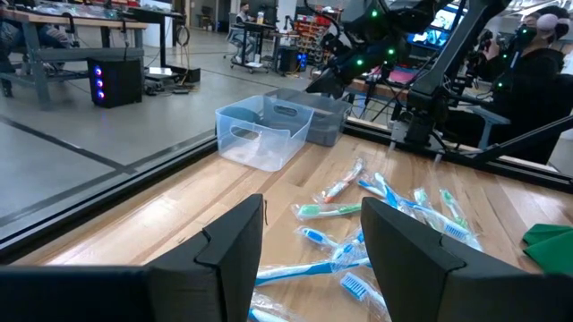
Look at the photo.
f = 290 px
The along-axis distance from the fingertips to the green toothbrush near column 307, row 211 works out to 26.7cm.
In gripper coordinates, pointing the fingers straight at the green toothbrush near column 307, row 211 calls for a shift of 1.6cm right and 14.8cm down.
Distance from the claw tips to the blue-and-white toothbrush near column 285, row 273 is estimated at 20.5cm.
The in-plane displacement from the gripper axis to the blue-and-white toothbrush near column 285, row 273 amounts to 1.4cm left and 14.9cm down.
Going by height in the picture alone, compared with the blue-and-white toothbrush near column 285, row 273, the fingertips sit higher.
